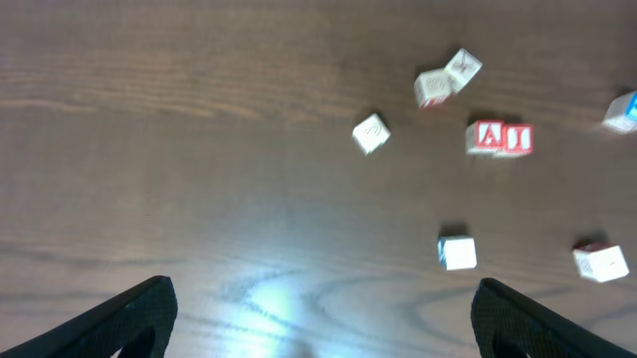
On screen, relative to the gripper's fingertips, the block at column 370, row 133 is higher.
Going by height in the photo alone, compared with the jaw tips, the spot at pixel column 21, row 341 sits lower.
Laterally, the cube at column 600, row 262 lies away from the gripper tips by 295 mm right.
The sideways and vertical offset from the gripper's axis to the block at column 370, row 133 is 56 mm right and 41 mm down.
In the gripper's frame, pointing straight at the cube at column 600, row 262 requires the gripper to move down.
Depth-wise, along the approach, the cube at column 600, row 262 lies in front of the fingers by 194 mm.
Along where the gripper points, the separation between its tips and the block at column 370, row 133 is 276 mm.
